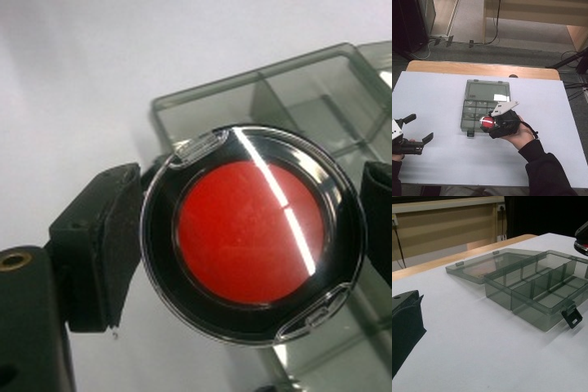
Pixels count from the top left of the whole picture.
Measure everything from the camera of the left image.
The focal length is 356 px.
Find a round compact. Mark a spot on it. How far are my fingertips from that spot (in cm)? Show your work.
Where the fingertips would meet: at (253, 216), depth ≈ 11.2 cm
Round compact: at (250, 234), depth ≈ 8.4 cm
Ahead = object depth - fingertip depth = 8.4 - 11.2 = -2.8 cm
Right of the fingertips ≈ -0.3 cm
Down from the fingertips ≈ 0.3 cm
Total distance = sqrt(ahead^2 + right^2 + down^2) = sqrt((-2.8)^2 + (-0.3)^2 + 0.3^2) = 2.8 cm
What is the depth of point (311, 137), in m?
0.231
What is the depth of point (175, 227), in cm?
8.5
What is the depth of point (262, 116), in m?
0.217
